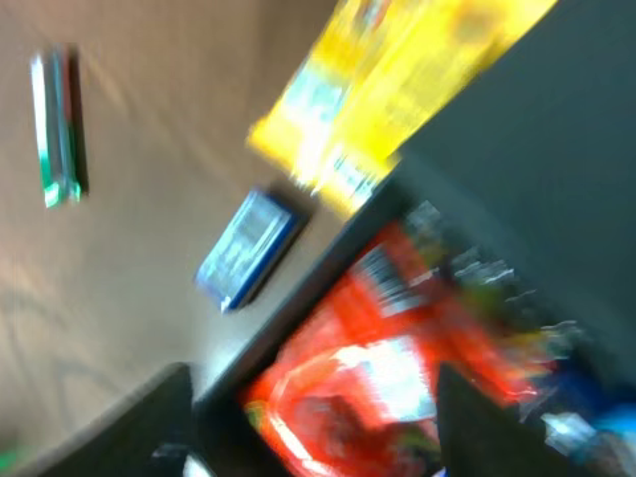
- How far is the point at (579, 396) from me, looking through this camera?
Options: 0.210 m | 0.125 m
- 0.210 m
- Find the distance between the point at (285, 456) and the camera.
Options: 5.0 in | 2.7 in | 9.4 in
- 9.4 in
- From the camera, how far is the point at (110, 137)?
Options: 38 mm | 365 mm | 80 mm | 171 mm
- 365 mm
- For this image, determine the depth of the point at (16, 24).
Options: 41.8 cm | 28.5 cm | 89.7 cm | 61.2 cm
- 41.8 cm
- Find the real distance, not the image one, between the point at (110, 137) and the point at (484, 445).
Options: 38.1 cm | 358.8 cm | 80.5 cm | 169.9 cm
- 38.1 cm
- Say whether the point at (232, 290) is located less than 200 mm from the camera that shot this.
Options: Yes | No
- No
